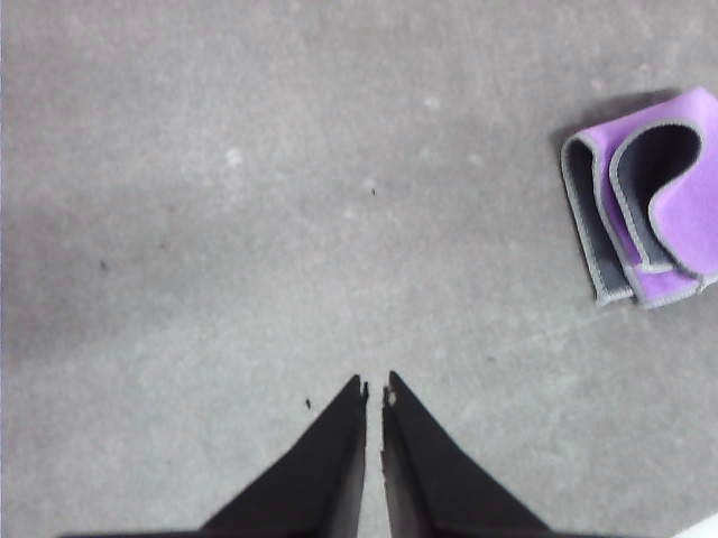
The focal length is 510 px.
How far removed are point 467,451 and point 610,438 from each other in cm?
10.1

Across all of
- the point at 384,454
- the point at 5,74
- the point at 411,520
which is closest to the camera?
the point at 411,520

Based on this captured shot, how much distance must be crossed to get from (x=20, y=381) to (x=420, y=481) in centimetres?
23.5

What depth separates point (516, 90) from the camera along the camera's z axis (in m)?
0.341

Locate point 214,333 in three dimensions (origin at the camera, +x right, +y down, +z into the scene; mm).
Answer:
(-83, 34, 267)

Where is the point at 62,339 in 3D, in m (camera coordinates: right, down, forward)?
(-0.150, 0.034, 0.247)

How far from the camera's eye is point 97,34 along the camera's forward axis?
0.269 meters

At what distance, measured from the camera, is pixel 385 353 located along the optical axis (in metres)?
0.292

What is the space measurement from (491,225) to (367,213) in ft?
0.269

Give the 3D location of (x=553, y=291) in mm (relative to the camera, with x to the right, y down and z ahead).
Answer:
(116, 15, 330)

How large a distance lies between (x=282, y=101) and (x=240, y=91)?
0.91 inches

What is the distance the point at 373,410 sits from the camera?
11.6cm

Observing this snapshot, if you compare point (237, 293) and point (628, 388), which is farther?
point (628, 388)

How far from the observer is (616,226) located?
12.88 inches

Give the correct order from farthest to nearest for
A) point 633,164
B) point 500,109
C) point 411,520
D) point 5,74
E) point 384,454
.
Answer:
1. point 500,109
2. point 633,164
3. point 5,74
4. point 384,454
5. point 411,520

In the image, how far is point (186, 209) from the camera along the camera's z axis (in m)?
0.271

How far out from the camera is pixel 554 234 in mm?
336

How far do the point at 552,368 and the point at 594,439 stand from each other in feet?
0.173

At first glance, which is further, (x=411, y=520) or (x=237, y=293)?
(x=237, y=293)

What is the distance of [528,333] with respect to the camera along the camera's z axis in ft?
1.052

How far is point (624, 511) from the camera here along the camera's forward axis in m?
0.324

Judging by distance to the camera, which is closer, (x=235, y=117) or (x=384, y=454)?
(x=384, y=454)

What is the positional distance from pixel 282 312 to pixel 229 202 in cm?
6.6
